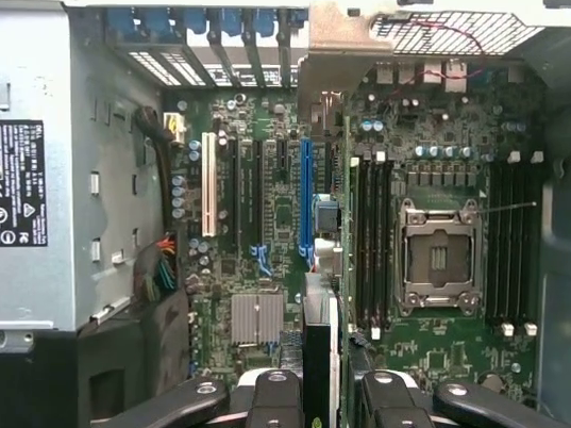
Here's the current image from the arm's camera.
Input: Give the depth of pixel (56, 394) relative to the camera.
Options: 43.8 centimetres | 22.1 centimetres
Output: 22.1 centimetres
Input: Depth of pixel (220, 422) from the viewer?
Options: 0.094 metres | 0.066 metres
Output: 0.094 metres
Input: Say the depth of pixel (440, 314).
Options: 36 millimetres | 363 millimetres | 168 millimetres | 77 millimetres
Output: 363 millimetres
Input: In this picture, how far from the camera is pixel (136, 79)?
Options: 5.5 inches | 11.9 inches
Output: 11.9 inches
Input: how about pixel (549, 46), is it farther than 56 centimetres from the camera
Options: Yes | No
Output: No
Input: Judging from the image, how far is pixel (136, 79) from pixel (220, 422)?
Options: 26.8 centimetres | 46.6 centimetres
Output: 26.8 centimetres
